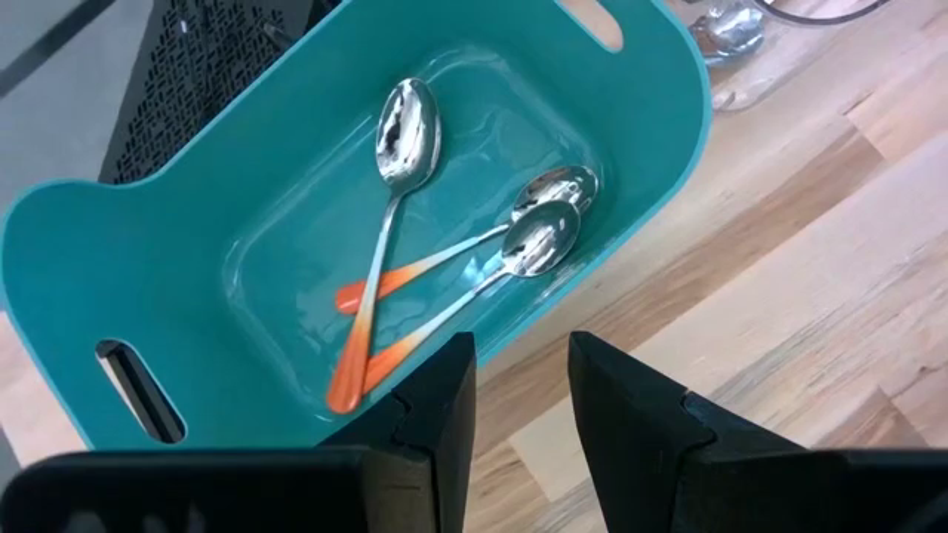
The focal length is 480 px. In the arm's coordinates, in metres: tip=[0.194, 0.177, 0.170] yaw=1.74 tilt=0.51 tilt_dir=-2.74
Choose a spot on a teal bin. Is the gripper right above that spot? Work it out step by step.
Teal bin: at (188, 264)
Spot straight below the gripper: (536, 346)
Error right in the image ≈ -0.204 m
Error up in the image ≈ 0.049 m
Image right, in the arm's axes = (cos(yaw), sin(yaw)) = (cos(1.74), sin(1.74)) = (-0.168, 0.986)
Image up, in the arm's axes = (-sin(yaw), cos(yaw)) = (-0.986, -0.168)
Move = error right · image right + error up · image up = -0.204 · (-0.168, 0.986) + 0.049 · (-0.986, -0.168) = (-0.014, -0.209) m
New position = tip + move = (0.194, 0.177) + (-0.014, -0.209) = (0.180, -0.032) m
Distance to move = √((-0.014)² + (-0.209)²) = 0.209 m
Lined up (within 0.02 m)? 0.209 ≥ 0.02, so no
